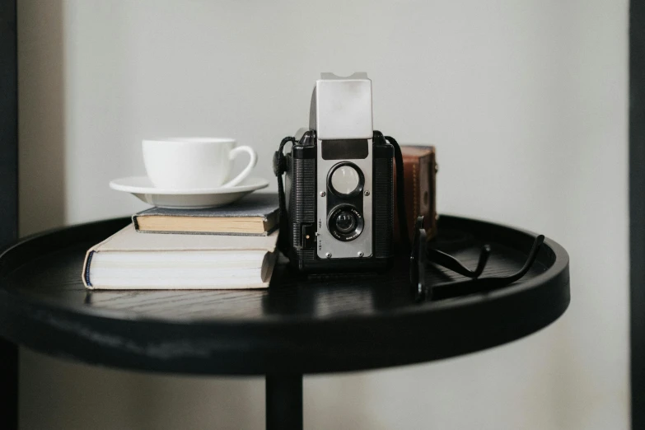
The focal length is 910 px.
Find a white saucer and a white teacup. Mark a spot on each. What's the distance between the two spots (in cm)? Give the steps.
White saucer: pixel (185, 194), depth: about 81.9 cm
White teacup: pixel (193, 162), depth: about 83.2 cm
Gap in the image plane: about 3.0 cm
Depth gap = 83.2 - 81.9 = 1.3 cm
Total distance = sqrt(gap in the image plane^2 + depth gap^2) = sqrt(3.0^2 + 1.3^2) = 3.3 cm
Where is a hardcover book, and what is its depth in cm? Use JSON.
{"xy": [179, 262], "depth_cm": 72.9}
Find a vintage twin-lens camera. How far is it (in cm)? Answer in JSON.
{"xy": [340, 184], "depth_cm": 75.5}
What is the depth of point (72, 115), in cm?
107.6
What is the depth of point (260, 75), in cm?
109.1
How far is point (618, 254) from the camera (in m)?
1.124
